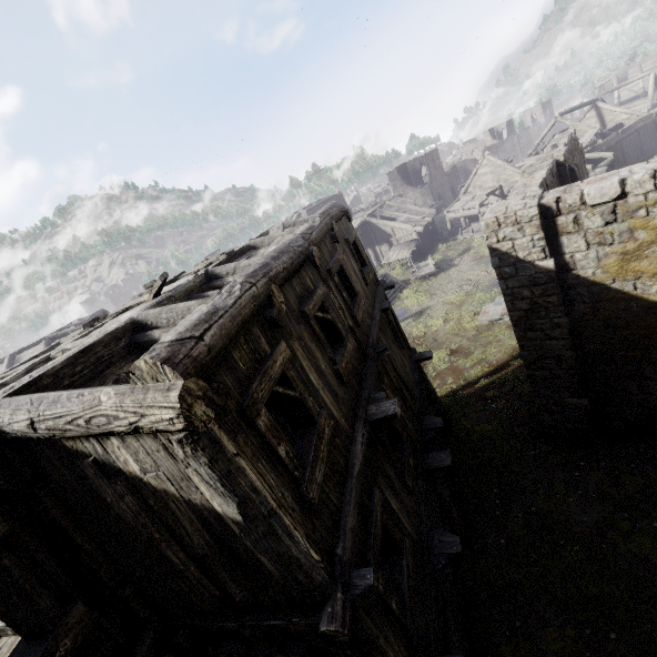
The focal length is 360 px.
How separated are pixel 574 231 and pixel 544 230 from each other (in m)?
0.62

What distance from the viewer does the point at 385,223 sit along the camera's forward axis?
1459 inches

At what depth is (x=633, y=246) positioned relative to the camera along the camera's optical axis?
302 inches

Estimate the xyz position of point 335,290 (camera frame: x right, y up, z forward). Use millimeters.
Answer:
(148, 795, 7362)

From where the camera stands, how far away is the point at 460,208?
34.4 meters

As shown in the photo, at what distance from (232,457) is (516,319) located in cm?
911

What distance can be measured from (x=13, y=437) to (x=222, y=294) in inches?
94.8

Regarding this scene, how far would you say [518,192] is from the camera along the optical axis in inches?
382

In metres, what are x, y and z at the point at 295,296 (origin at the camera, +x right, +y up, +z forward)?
(-0.52, 0.50, 5.59)

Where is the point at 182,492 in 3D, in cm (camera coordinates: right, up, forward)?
(-132, -147, 321)

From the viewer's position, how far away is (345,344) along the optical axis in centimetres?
650

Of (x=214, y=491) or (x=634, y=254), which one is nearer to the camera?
(x=214, y=491)

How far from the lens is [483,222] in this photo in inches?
350

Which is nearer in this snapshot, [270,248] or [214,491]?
[214,491]

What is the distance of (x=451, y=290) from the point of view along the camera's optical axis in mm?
25860

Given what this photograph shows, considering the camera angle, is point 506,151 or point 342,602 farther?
point 506,151

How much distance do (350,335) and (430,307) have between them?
63.0ft

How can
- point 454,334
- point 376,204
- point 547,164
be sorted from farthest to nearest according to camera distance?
point 376,204 > point 454,334 > point 547,164

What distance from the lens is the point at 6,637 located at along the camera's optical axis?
203 inches

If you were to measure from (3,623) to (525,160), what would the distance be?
156ft

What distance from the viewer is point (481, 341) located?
19.0 meters

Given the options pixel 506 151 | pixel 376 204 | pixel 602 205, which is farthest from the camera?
pixel 506 151

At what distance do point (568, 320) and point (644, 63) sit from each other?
62255 millimetres
